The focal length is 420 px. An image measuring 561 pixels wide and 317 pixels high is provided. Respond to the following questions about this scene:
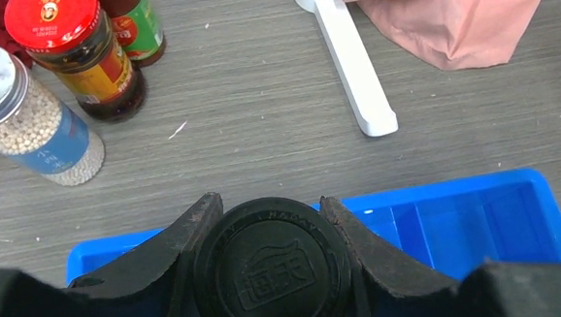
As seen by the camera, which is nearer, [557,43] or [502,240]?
[502,240]

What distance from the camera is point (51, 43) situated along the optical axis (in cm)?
28.6

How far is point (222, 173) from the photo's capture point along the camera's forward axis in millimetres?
395

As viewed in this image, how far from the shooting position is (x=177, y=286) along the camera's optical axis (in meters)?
0.083

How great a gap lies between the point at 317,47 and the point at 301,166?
13.3 cm

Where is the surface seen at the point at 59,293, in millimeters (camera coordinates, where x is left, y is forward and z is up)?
(22, 42, -14)

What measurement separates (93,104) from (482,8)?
406mm

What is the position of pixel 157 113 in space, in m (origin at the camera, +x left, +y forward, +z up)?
(0.122, 0.415, 0.044)

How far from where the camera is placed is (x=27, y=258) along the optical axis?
1.208 ft

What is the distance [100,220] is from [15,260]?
0.081 meters

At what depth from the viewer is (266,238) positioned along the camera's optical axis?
3.56 inches

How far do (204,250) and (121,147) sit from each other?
1.121 feet

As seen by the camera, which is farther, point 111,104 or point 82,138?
point 111,104

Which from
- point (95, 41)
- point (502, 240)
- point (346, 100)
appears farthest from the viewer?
point (346, 100)

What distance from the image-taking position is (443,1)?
0.382 m

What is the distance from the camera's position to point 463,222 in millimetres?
378

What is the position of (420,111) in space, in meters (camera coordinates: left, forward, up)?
(-0.139, 0.416, 0.046)

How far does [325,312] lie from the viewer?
3.37 inches

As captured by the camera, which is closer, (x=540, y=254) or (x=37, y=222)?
(x=540, y=254)

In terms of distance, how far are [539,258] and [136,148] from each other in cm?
35.4

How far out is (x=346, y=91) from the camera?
41.4 cm

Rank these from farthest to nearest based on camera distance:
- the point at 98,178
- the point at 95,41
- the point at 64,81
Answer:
the point at 98,178, the point at 64,81, the point at 95,41

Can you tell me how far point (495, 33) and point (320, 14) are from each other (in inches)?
7.07
